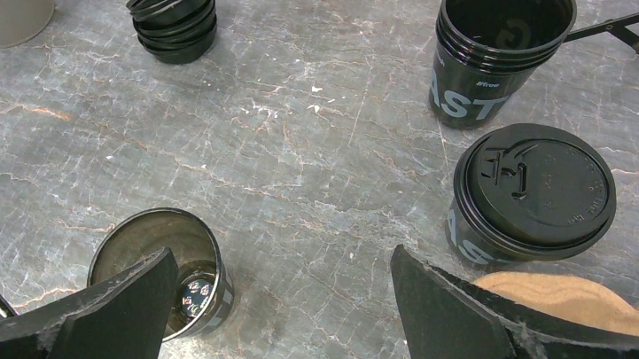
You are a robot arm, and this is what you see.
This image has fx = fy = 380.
Q1. Judging by the image, how wide do you think the top lid is, in millimeters? Just the number.
A1. 82

Q2. Of the top lid and the black coffee cup at (501, 35), which lies nearer to the camera?
A2. top lid

